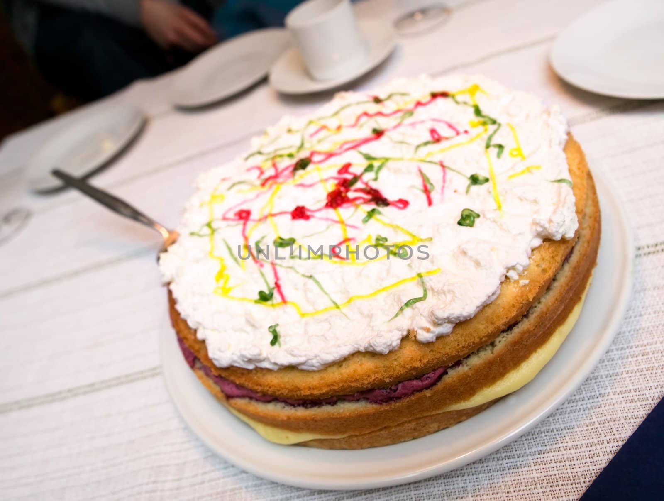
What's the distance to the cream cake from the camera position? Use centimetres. 38.1 centimetres
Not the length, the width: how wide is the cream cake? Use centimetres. 25.4 centimetres
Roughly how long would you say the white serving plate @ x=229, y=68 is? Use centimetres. 15.6 centimetres
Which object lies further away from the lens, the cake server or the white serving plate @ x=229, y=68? the white serving plate
